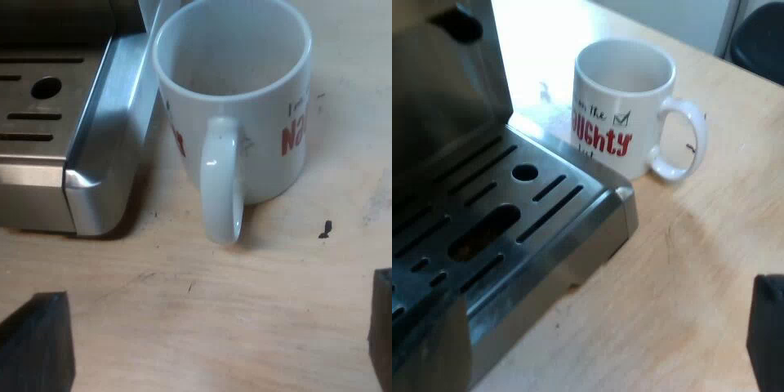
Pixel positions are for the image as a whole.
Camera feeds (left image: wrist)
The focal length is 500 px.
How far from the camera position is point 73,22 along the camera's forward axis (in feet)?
1.109

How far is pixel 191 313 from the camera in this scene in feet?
0.913

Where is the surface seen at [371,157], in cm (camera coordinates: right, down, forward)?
(11.4, -2.5, 32.2)

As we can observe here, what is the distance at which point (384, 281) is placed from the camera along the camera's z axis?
0.101 metres

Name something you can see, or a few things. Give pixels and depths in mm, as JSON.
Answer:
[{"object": "drip tray", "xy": [67, 104], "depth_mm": 301}, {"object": "mug", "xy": [263, 155], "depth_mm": 272}]

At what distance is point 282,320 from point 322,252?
1.91 inches

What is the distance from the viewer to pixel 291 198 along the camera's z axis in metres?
0.312

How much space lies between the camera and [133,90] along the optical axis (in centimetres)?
31.1

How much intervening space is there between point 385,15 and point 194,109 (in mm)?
236

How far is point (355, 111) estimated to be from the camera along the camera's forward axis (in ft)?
1.134

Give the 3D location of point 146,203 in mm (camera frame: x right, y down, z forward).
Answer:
(-32, 5, 325)

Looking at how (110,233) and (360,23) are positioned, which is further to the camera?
(360,23)

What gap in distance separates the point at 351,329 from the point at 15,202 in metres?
0.199

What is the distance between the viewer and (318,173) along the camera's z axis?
321 millimetres

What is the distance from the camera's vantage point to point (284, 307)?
0.273m

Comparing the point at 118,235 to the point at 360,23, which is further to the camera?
the point at 360,23

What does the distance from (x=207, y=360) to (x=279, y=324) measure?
4.3 centimetres

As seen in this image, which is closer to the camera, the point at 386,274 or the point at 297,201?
the point at 386,274
